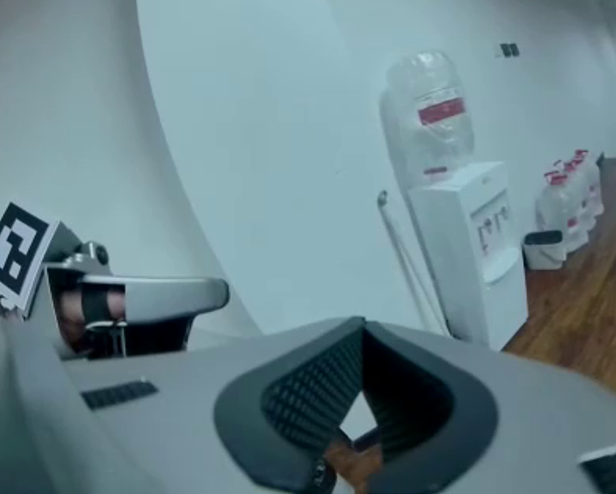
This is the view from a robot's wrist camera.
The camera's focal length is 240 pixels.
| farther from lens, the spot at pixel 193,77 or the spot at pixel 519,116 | The spot at pixel 519,116 |
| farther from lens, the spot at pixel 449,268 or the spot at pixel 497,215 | The spot at pixel 449,268 |
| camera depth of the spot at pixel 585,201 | 84.3 centimetres |
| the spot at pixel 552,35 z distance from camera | 75.9 centimetres |
